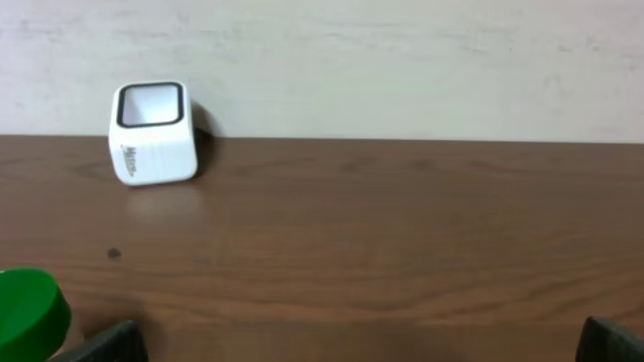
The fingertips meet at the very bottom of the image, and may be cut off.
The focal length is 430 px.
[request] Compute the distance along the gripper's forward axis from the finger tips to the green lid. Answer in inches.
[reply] 3.8 inches.
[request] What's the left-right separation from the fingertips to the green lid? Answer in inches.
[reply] Left by 6.9 inches.
